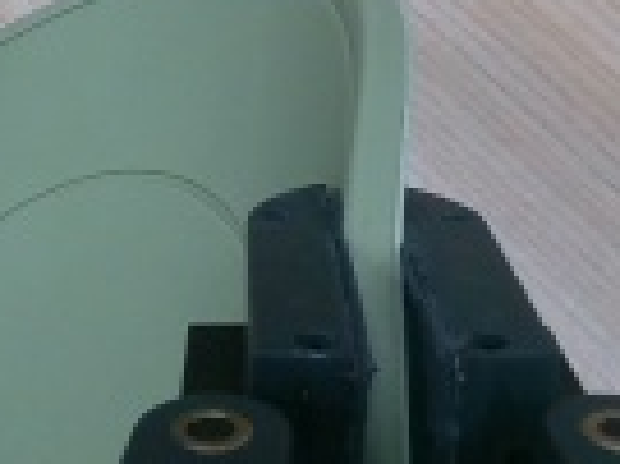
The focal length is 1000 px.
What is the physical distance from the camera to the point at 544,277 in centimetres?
18.1

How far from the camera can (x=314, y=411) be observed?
0.08 metres

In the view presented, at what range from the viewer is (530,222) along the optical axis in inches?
7.26

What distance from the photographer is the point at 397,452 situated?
0.281 feet

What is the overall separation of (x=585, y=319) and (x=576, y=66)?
50 mm

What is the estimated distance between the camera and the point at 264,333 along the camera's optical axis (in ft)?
0.26

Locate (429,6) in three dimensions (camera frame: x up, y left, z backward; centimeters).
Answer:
(4.6, -2.4, -20.2)

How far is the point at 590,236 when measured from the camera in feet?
0.60

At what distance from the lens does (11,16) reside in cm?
21.0

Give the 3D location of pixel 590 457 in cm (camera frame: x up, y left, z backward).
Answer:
(-1.5, -1.9, -6.9)

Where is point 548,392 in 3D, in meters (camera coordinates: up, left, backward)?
(-0.012, -0.018, -0.077)

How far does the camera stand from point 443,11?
0.20m

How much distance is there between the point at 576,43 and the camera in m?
0.20
